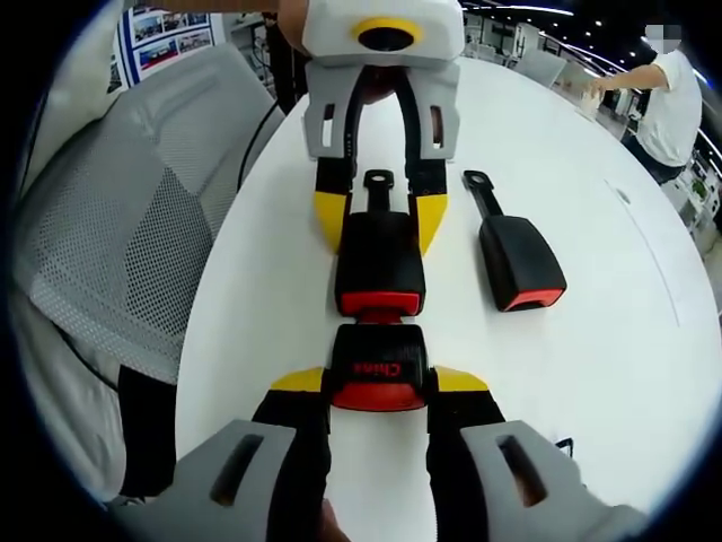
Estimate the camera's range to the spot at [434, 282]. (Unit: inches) 6.4 in
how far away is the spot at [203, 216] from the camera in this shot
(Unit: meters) 0.208 m
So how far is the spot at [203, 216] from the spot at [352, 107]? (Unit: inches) 7.6 in
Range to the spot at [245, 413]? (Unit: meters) 0.114 m
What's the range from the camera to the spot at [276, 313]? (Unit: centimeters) 15.3 cm
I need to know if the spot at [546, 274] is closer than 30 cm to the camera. yes
